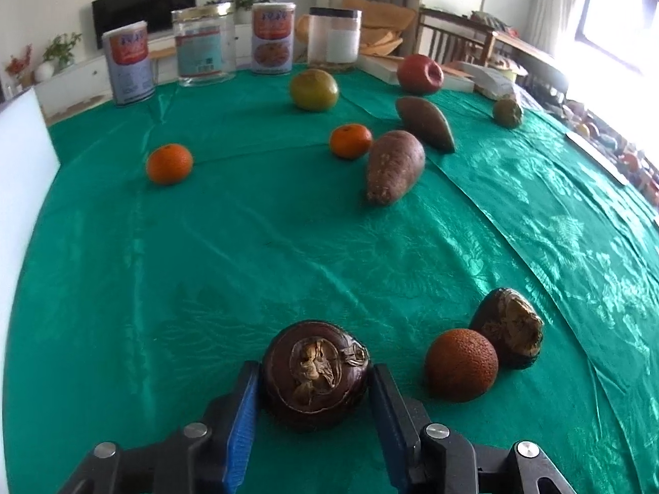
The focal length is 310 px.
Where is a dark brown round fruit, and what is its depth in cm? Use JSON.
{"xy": [315, 381], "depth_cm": 10.3}
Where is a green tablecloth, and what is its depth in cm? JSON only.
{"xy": [266, 239], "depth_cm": 17.7}
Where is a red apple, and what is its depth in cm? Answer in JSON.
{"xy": [419, 73], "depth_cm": 34.3}
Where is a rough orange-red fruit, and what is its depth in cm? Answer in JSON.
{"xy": [461, 365], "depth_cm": 11.1}
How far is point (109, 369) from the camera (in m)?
0.122
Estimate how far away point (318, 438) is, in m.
0.114
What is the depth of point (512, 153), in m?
0.298
